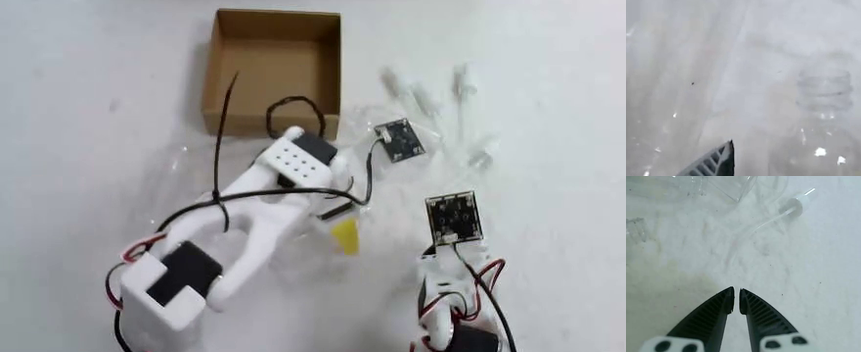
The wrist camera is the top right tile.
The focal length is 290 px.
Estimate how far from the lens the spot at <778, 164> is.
0.141 m.
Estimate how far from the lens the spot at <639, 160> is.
0.156 m.
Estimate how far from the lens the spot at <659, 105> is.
0.146 m.
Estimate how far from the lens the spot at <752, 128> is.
0.140 m.
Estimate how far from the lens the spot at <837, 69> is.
0.128 m.
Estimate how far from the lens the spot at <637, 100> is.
0.148 m.
